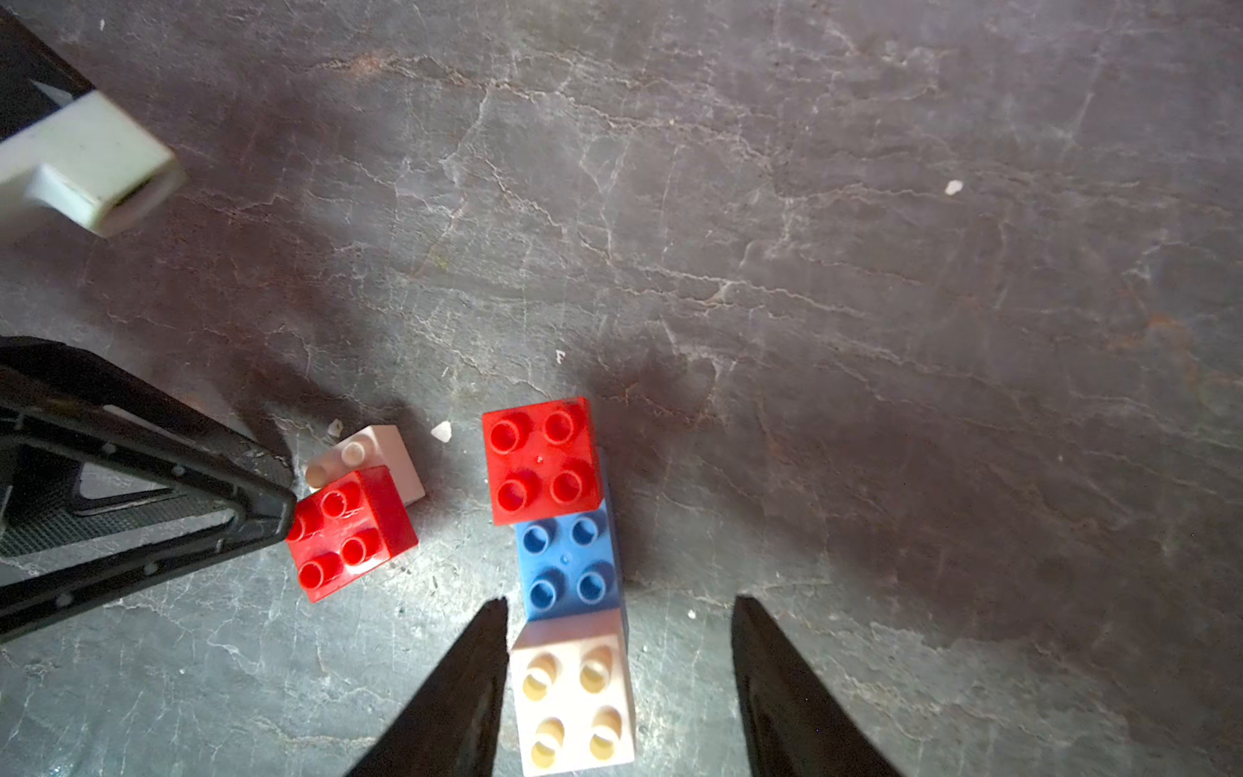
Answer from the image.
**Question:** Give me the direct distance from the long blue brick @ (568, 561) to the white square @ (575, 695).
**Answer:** about 0.035 m

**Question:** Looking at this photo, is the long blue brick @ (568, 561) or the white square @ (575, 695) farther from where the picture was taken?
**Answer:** the long blue brick

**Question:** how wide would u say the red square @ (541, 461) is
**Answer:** about 0.033 m

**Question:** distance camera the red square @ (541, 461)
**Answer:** about 0.128 m

